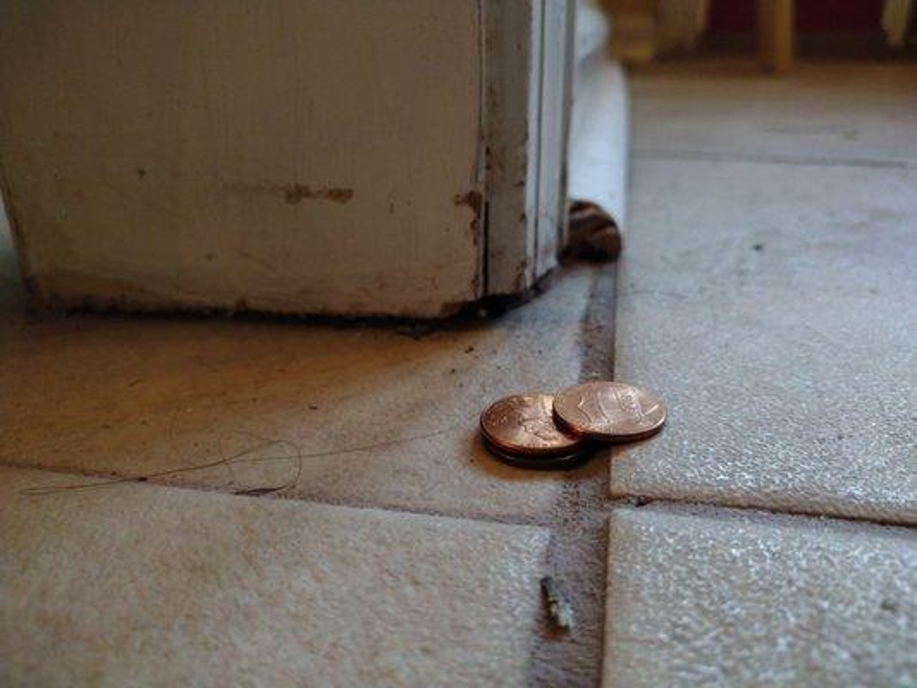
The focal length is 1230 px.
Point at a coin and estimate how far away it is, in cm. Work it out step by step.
Location: (609, 411)
Endpoints: (554, 406), (664, 417)
Span in pixels = √((664 - 554)² + (417 - 406)²) = 111 px
Actual span ≈ 1.9 cm
Distance = focal length · actual span / span in pixels = 1230 · 1.9 / 111 = 21.1 cm
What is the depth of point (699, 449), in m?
0.203
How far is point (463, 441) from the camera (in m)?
0.210
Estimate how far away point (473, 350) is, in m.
0.242
